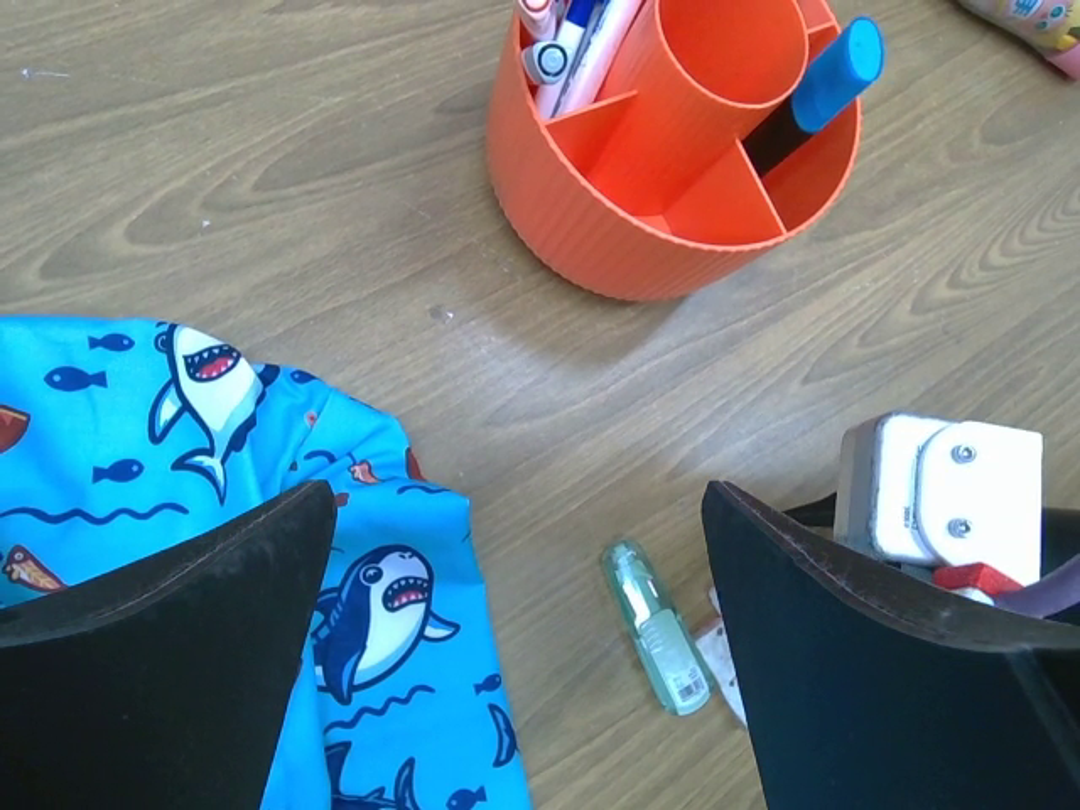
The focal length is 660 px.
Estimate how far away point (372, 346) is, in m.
0.30
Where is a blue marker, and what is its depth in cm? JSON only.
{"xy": [846, 68], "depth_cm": 23.1}
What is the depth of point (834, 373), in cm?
36.9
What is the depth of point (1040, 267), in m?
0.42
